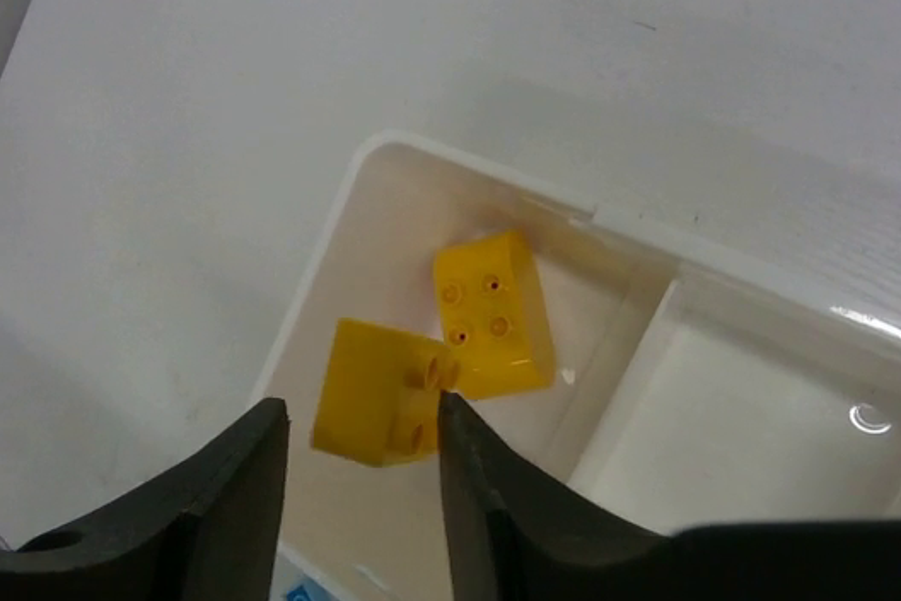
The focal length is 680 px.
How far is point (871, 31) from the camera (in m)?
0.232
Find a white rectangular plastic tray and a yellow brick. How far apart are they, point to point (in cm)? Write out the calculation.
White rectangular plastic tray: pixel (726, 390), depth ~ 24.3 cm
Yellow brick: pixel (490, 299), depth ~ 24.9 cm
Offset across the image ~ 9.1 cm
Depth offset = 24.9 - 24.3 = 0.6 cm
Total distance = sqrt(offset across the image**2 + depth offset**2) = sqrt(9.1**2 + 0.6**2) = 9.1 cm
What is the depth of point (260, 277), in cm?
35.0
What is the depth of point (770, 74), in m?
0.246
